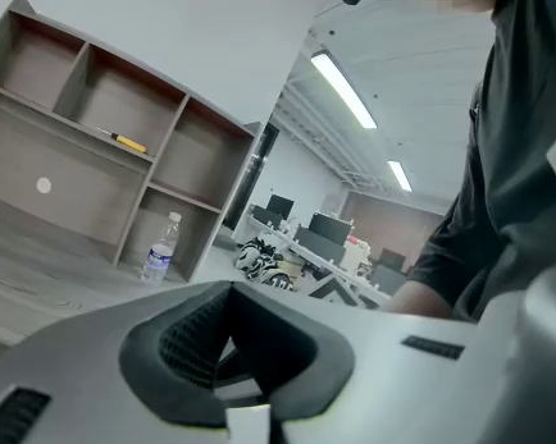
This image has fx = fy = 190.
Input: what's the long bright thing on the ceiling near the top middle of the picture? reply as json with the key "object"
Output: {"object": "ceiling light"}
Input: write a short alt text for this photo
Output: a tilted wrist-camera view of an office with a shelf unit, desks and a person in a dark top.
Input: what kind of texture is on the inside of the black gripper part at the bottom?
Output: a textured grid of small bumps
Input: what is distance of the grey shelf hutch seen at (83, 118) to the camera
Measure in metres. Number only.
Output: 0.32
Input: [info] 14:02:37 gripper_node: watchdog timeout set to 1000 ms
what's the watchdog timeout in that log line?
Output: 1000 ms
